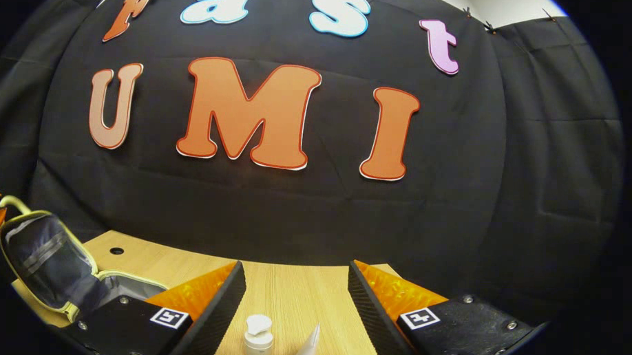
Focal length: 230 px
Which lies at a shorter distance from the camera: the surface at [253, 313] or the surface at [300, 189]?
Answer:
the surface at [253, 313]
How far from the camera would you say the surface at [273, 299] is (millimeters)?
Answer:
Roughly 489 millimeters from the viewpoint.
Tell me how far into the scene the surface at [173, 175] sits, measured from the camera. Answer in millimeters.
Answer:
Around 515 millimeters.
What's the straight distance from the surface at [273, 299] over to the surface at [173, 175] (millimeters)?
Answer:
roughly 469 millimeters
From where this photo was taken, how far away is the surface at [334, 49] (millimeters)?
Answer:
Close to 523 millimeters.
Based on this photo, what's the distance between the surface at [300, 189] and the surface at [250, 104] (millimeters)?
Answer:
Around 285 millimeters.
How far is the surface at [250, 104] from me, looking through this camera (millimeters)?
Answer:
The depth is 508 millimeters.
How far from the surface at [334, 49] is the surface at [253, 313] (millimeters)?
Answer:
The distance is about 812 millimeters.
